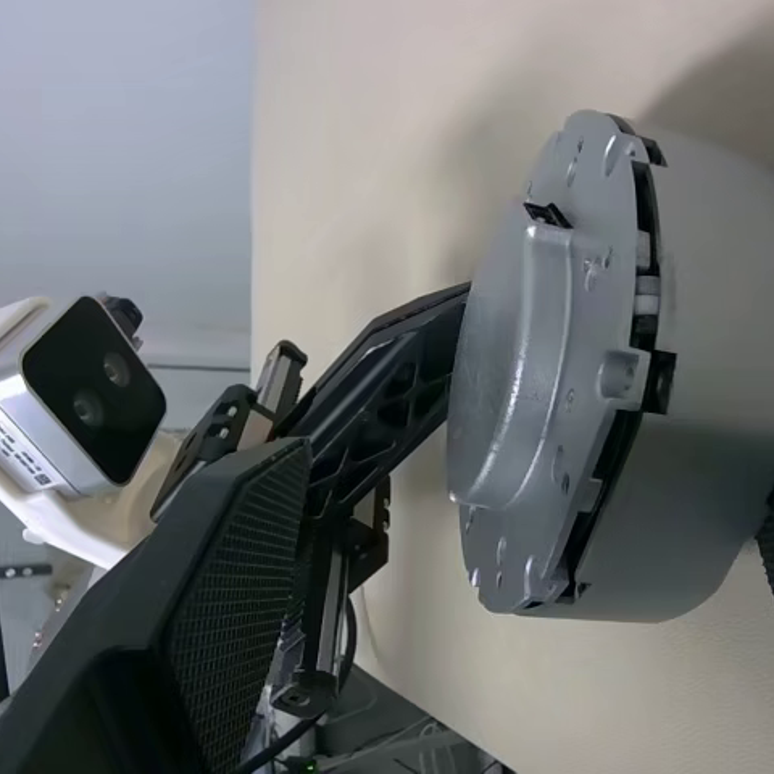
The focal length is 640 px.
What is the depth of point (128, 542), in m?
0.158
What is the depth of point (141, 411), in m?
0.168
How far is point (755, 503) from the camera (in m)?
0.083
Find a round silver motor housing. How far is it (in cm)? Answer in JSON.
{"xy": [636, 362], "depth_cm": 7.5}
